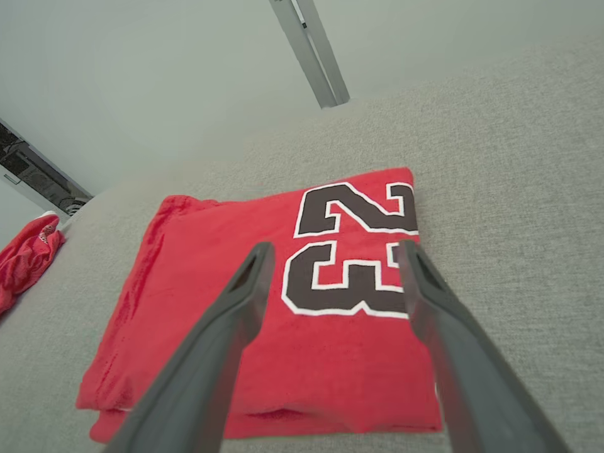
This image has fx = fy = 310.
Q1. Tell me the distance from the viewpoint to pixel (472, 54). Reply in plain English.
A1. Roughly 57.2 centimetres from the viewpoint.

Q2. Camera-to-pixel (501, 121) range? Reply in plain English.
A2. 23.1 centimetres or so.

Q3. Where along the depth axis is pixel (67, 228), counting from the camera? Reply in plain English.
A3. Its depth is about 57.6 centimetres.

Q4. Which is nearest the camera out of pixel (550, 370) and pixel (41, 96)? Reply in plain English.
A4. Pixel (550, 370) is the nearer one.

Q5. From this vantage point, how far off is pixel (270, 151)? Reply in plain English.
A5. Roughly 38.3 centimetres.

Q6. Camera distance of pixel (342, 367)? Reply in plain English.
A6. Looks like 13.4 centimetres.

